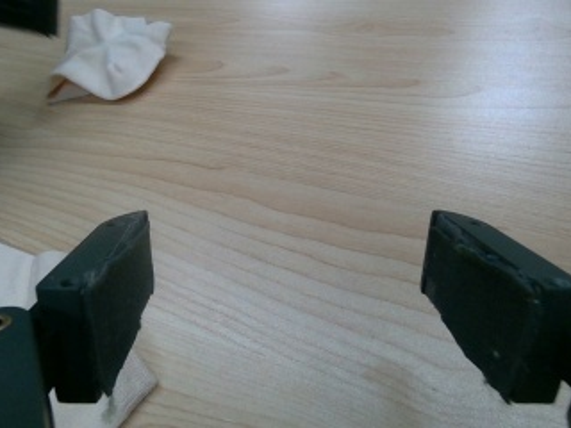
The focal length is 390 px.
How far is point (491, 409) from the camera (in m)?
0.125
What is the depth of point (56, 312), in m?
0.066
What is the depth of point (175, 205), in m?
0.204
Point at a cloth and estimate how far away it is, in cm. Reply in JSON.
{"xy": [113, 57], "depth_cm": 28.3}
